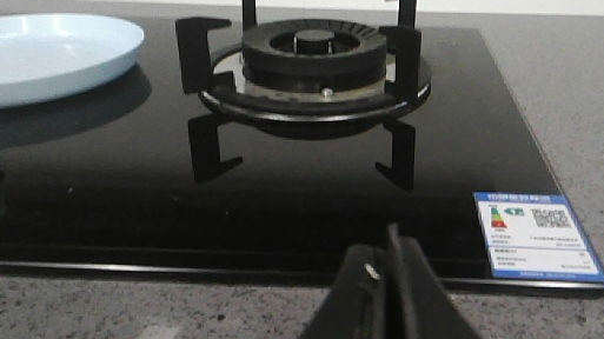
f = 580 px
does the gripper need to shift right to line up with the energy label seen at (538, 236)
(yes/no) yes
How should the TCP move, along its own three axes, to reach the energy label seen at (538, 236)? 7.1 cm to the right, then 6.7 cm down, then 13.2 cm forward
